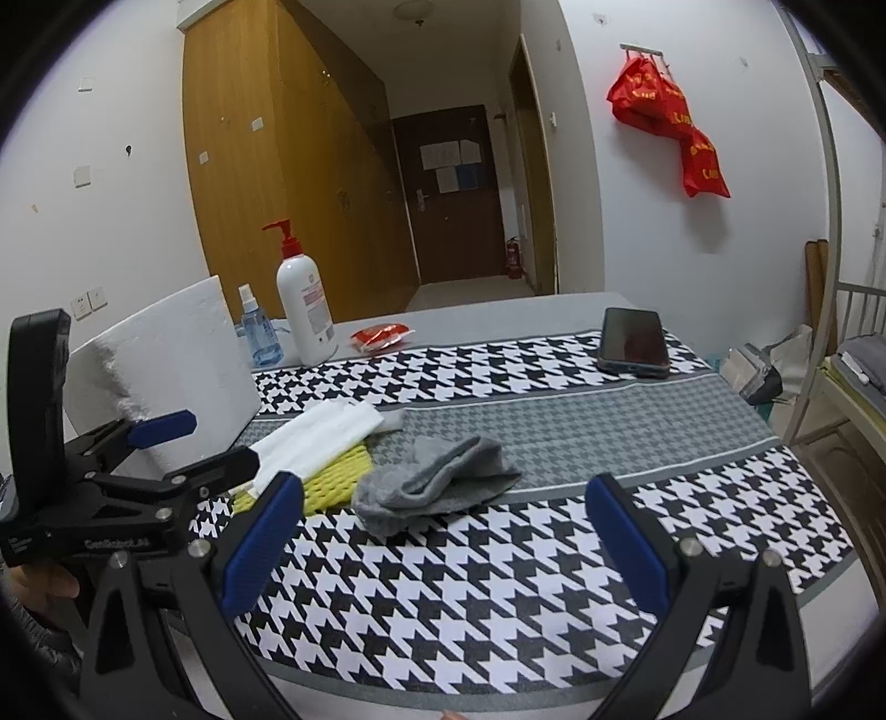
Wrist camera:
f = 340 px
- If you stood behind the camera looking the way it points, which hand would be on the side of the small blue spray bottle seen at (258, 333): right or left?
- Left.
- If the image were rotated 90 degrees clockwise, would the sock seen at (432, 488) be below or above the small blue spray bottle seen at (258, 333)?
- Below.
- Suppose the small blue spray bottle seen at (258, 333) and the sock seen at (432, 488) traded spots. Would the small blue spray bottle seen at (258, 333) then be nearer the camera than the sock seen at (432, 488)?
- Yes.
